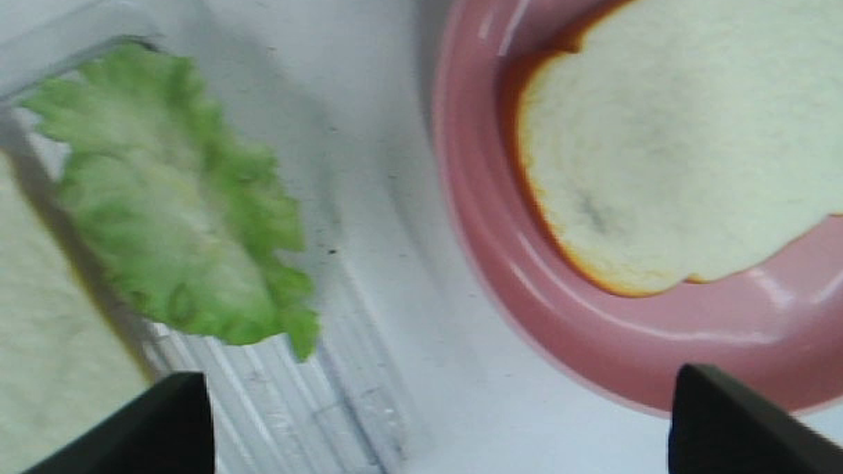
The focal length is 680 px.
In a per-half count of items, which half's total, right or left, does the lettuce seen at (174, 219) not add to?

right

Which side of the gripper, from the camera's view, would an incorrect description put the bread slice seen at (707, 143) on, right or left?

left

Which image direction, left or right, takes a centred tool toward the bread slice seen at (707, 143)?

right

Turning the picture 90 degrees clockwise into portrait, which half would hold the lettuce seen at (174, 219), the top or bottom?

top

